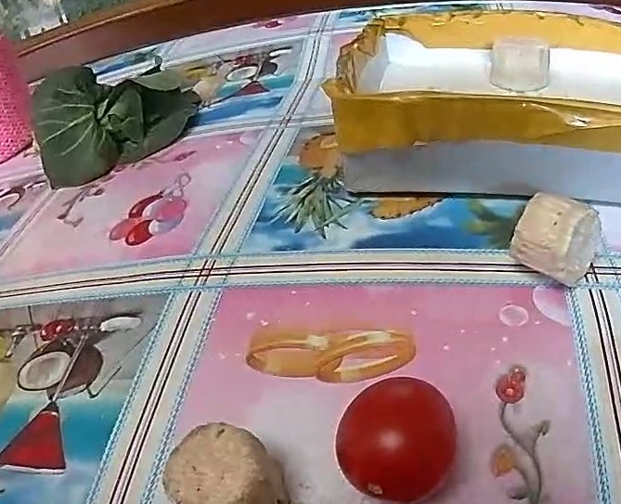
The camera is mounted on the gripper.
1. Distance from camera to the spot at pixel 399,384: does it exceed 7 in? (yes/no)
No
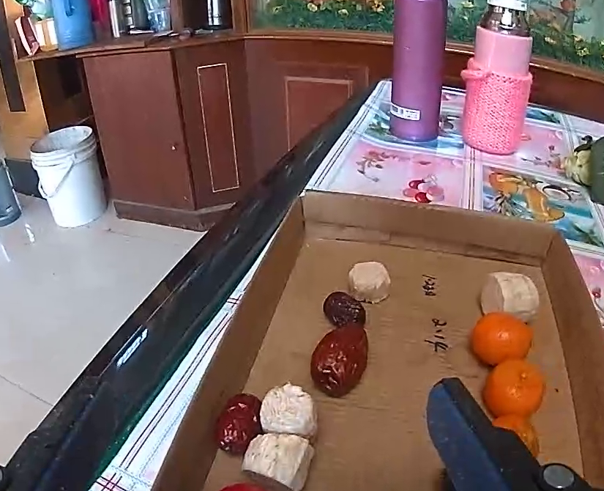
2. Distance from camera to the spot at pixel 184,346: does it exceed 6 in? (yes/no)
Yes
